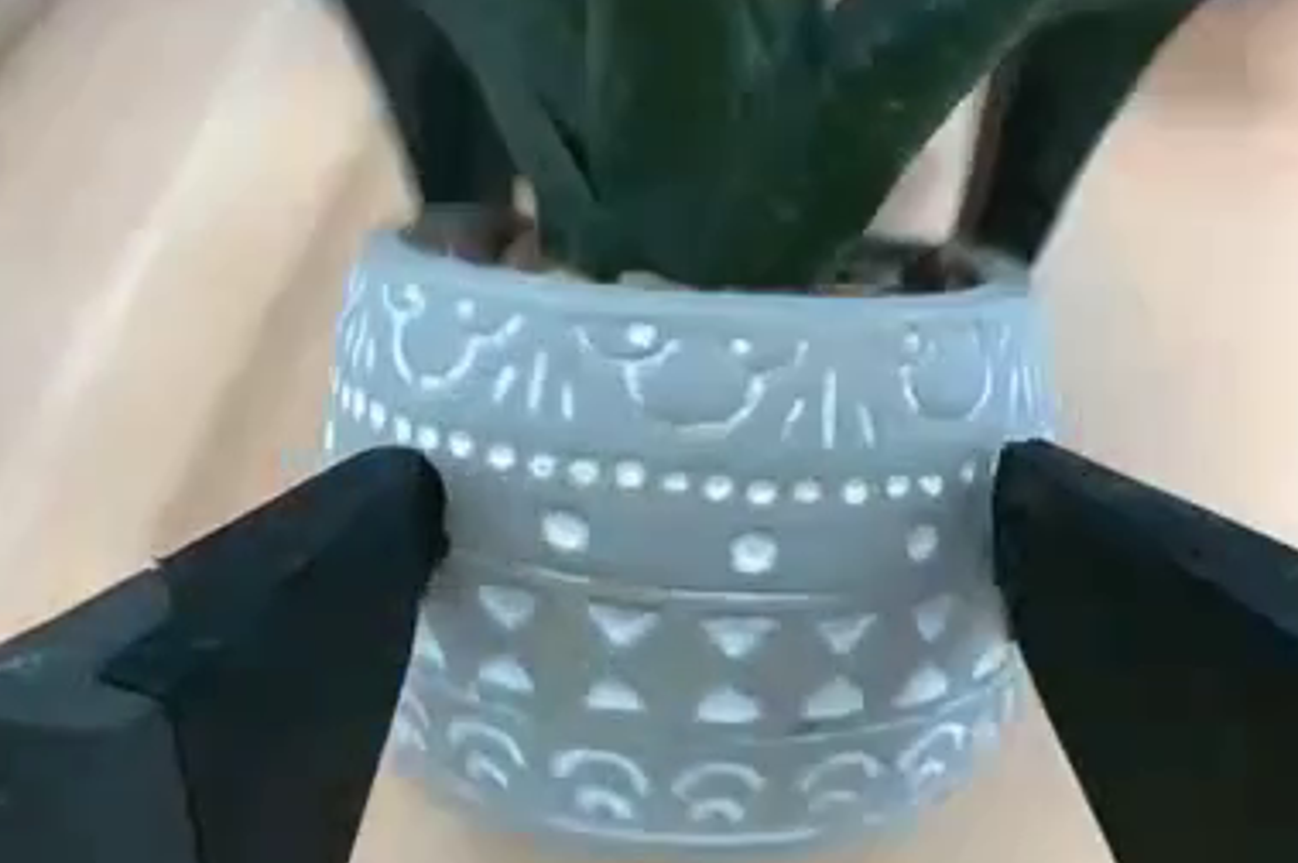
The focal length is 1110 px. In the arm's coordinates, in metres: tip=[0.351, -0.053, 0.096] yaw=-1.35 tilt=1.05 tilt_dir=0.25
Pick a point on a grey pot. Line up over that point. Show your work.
Grey pot: pixel (714, 669)
Where the gripper would land: (702, 501)
Error right in the image ≈ 0.000 m
Error up in the image ≈ -0.016 m
Image right, in the arm's axes = (cos(yaw), sin(yaw)) = (cos(-1.35), sin(-1.35)) = (0.219, -0.976)
Image up, in the arm's axes = (-sin(yaw), cos(yaw)) = (0.976, 0.219)
Move = error right × image right + error up × image up = 0.000 × (0.219, -0.976) + (-0.016) × (0.976, 0.219) = (-0.016, -0.004) m
Goal = tip + move = (0.351, -0.053) + (-0.016, -0.004) = (0.335, -0.057) m
Distance to move = √((-0.016)² + (-0.004)²) = 0.016 m
Lined up before the move (within 0.02 m)? 0.016 < 0.02, so yes
